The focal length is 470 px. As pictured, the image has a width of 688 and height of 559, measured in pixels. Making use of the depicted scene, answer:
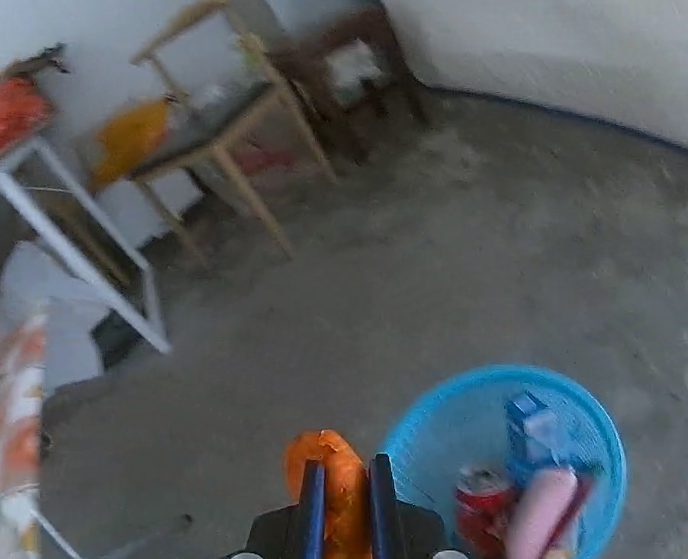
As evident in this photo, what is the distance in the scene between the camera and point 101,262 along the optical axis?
167.5 centimetres

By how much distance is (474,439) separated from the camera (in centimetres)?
51.2

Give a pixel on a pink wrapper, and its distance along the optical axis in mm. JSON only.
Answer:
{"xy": [543, 516], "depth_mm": 354}

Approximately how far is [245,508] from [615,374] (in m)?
0.674

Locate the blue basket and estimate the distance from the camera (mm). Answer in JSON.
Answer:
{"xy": [495, 403], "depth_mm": 493}

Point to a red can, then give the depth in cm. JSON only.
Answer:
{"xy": [482, 505], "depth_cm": 41.8}

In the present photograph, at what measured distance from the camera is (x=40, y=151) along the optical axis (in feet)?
4.315

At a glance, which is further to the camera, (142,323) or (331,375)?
(142,323)

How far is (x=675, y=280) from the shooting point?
681mm

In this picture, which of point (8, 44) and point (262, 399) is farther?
point (8, 44)

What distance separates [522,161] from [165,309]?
3.830ft

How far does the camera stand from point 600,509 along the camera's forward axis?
32.7 cm

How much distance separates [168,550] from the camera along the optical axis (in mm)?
762

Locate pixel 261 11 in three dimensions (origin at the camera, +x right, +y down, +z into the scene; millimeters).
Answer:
(-327, -1112, 1672)

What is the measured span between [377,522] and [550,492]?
35.5 cm

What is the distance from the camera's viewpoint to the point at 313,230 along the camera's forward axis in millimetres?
1339

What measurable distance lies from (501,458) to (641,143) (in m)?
0.939

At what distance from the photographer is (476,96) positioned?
154.8cm

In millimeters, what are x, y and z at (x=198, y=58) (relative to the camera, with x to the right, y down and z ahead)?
(-724, -1158, 2135)

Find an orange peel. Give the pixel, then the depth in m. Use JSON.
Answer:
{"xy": [341, 512], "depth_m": 0.107}
